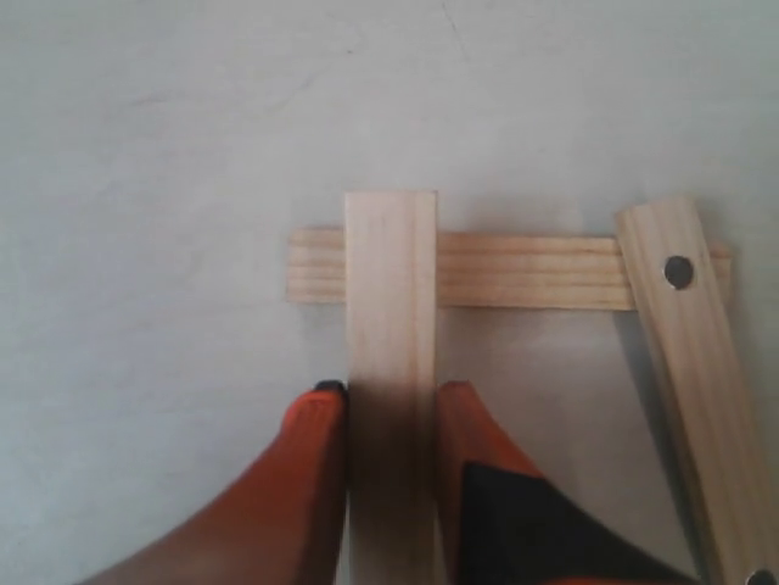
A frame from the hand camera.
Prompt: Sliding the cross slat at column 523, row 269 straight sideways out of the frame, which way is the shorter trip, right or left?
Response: Right.

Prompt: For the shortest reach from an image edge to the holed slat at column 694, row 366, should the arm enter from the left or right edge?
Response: Right.

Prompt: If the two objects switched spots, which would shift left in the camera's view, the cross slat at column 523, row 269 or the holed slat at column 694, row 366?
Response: The holed slat.

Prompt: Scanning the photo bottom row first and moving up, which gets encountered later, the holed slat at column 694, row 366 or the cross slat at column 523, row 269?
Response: The cross slat.

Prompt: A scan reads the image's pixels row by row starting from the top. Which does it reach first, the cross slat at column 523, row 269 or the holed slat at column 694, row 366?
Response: The cross slat.

